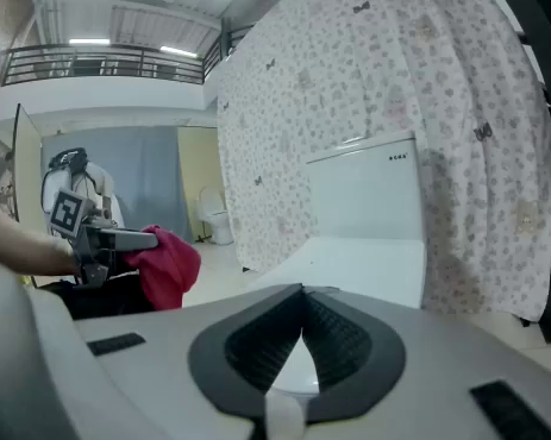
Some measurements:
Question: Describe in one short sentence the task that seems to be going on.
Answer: Someone seems to be using grippers and a red cloth to clean a toilet.

Question: So how far away from us is the lid near [363, 259] in this picture?
Answer: 408 mm.

Question: How far from the camera would you say the spot at pixel [161, 83] is?
Answer: 2587 mm.

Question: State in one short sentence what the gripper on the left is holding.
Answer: The gripper on the left is holding a red cloth.

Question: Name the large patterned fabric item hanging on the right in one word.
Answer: Curtain

Question: how far behind the spot at pixel [375, 77], depth-wise, is the spot at pixel [285, 105]?
Answer: 356 mm.

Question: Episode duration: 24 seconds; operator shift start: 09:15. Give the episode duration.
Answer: 24 seconds

